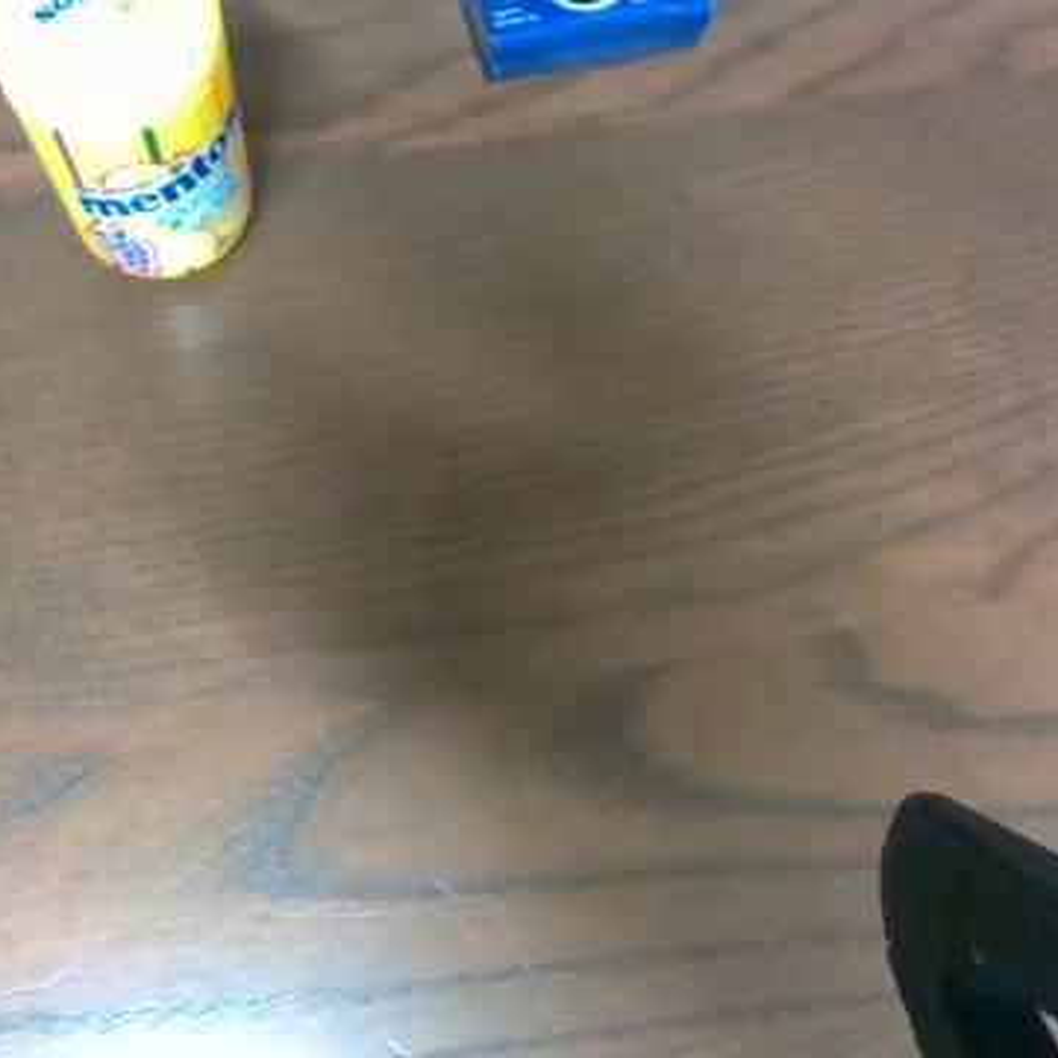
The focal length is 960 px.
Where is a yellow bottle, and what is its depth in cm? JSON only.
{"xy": [113, 77], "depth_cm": 21.9}
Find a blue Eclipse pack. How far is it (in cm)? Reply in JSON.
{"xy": [518, 48], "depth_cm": 30.8}
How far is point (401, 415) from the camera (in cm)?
28.8
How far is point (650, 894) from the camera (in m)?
0.252
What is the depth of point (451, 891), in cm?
25.1
